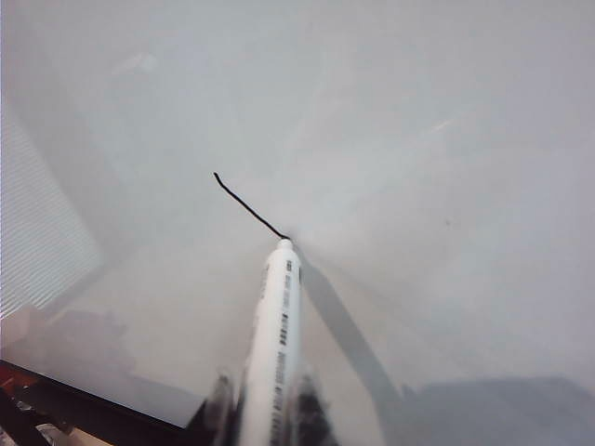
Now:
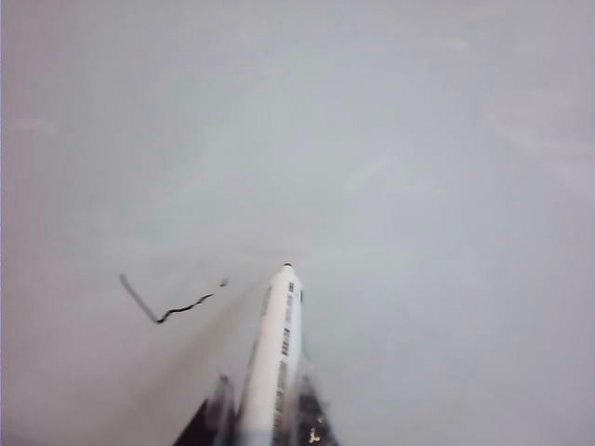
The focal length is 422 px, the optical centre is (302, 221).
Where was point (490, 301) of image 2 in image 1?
out of view
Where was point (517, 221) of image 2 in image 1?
out of view
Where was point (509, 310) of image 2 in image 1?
out of view
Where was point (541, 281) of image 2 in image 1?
out of view
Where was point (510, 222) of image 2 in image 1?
out of view
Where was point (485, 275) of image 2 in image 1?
out of view
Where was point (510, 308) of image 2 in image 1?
out of view
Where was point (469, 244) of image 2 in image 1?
out of view
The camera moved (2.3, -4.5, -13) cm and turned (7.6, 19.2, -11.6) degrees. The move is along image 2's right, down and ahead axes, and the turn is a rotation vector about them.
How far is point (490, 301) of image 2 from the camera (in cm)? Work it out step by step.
In image 1: out of view, so can't triangulate
Estimated depth ≈ 20.6 cm
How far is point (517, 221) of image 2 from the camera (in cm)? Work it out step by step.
In image 1: out of view, so can't triangulate
Estimated depth ≈ 20.7 cm
